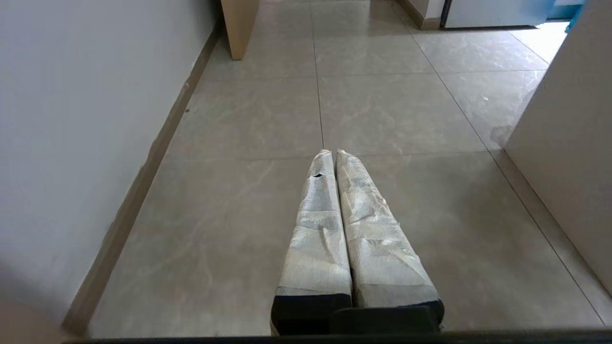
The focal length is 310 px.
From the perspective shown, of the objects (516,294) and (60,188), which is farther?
(516,294)

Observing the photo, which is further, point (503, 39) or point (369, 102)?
point (503, 39)

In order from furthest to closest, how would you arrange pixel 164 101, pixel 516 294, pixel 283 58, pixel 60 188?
pixel 283 58 → pixel 164 101 → pixel 516 294 → pixel 60 188

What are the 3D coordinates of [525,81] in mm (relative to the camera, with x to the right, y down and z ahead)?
(1054, -461, 1478)

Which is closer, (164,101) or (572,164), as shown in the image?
(572,164)

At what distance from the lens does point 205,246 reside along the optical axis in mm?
878

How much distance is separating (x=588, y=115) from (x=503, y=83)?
30.57 inches

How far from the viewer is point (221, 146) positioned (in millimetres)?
1192

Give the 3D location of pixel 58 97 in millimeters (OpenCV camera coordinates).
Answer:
(-544, -178, 680)

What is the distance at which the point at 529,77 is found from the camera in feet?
4.967

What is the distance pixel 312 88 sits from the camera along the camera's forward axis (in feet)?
4.872

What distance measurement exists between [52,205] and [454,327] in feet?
2.993

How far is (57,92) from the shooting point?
67.8 cm

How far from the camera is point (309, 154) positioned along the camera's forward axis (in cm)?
112.3

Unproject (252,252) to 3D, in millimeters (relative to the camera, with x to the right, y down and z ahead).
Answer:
(-147, 208, 860)

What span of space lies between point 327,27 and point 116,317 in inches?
76.13

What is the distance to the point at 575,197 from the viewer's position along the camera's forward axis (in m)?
0.841

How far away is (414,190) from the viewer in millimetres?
1010

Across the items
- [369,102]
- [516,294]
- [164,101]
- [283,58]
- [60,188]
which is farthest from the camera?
[283,58]

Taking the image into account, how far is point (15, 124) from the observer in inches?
22.87

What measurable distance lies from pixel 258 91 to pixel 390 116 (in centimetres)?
62.1

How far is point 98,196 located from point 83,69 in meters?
0.321

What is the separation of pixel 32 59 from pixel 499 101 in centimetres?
159.1
